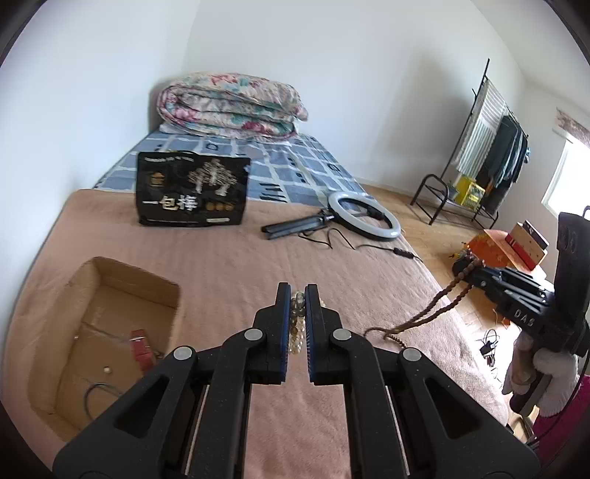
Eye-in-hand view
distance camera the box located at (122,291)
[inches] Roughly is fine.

About 11 in.

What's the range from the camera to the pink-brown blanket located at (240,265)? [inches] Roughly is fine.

About 16 in.

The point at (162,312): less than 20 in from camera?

Yes.

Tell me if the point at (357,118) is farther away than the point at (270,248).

Yes.

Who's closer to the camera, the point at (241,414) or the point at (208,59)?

The point at (241,414).

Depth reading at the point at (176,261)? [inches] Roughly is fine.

About 14 in.

